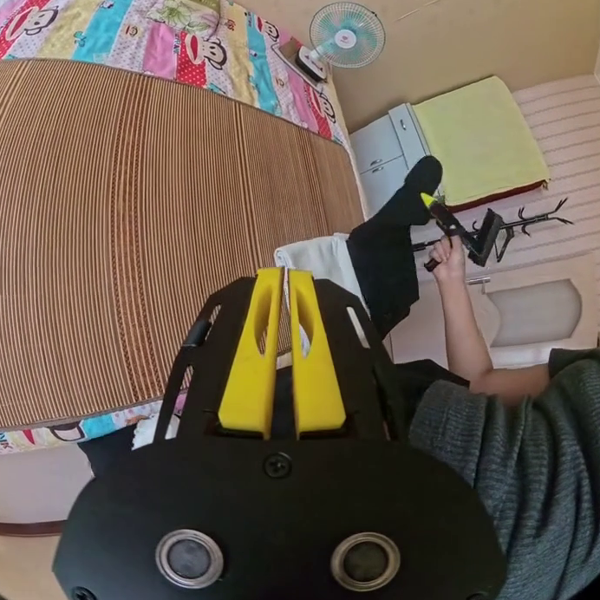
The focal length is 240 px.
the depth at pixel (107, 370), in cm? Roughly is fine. 33 cm, roughly.
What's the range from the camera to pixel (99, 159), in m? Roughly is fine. Depth: 0.32 m.
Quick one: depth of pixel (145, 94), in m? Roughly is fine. Estimated at 0.37 m.
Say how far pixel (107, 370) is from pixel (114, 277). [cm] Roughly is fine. approx 16 cm
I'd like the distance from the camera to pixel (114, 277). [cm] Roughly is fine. It's about 36 cm away.
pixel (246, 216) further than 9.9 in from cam Yes.
